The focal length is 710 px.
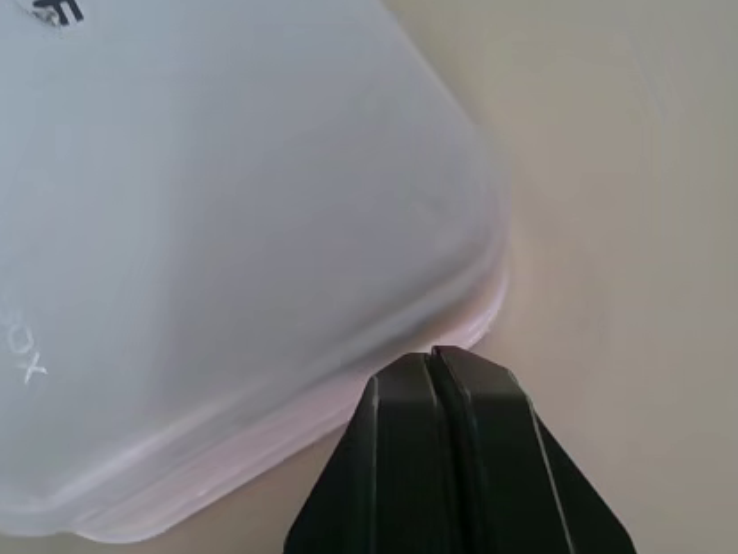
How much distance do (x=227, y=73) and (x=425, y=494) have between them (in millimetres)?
73

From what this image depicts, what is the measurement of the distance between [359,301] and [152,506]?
4.0 centimetres

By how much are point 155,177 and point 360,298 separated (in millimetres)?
35

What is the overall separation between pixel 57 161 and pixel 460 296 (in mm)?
61

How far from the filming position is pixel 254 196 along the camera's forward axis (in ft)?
0.326

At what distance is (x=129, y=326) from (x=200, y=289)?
0.011m

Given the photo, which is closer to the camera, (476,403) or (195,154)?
(476,403)

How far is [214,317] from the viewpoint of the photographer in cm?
9.3

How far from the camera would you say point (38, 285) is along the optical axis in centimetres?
9.7

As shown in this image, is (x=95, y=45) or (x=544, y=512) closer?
(x=544, y=512)

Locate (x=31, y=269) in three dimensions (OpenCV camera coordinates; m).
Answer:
(-0.046, -0.001, 0.098)

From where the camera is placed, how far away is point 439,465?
6.4 cm

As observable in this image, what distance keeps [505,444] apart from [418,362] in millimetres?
18

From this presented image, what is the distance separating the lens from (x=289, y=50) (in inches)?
4.32

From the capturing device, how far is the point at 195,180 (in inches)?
3.98

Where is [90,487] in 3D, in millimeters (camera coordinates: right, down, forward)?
(-34, 25, 84)

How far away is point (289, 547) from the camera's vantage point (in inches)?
2.44

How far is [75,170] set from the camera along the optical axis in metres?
0.103

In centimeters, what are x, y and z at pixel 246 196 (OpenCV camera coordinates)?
(-1.7, -1.1, 10.0)

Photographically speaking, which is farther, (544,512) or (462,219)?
(462,219)

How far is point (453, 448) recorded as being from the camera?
67 mm
